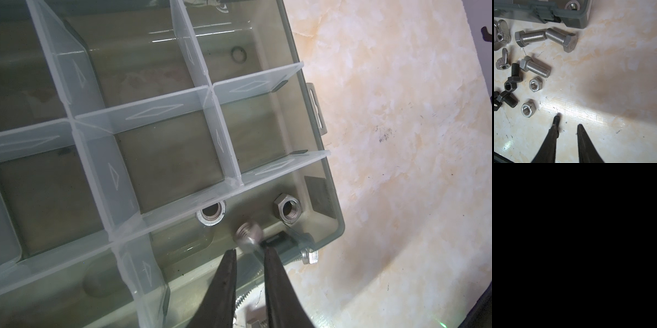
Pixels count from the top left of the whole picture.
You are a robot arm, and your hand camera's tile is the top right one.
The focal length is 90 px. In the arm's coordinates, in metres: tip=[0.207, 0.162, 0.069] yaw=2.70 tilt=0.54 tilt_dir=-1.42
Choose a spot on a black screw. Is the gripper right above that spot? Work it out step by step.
Black screw: pixel (556, 120)
Going straight down, the gripper lands at: (579, 110)
Gap right in the image ≈ -0.038 m
Gap up in the image ≈ -0.017 m
Image right, in the arm's axes = (cos(yaw), sin(yaw)) = (cos(2.70), sin(2.70)) = (-0.904, 0.427)
Image up, in the arm's axes = (-sin(yaw), cos(yaw)) = (-0.427, -0.904)
Move = gap right × image right + gap up × image up = -0.038 × (-0.904, 0.427) + (-0.017) × (-0.427, -0.904) = (0.042, -0.001) m
New position = tip + move = (0.207, 0.162) + (0.042, -0.001) = (0.249, 0.161) m
Distance to move = √(0.042² + (-0.001)²) = 0.042 m
Lined up (within 0.02 m)? 0.042 ≥ 0.02, so no
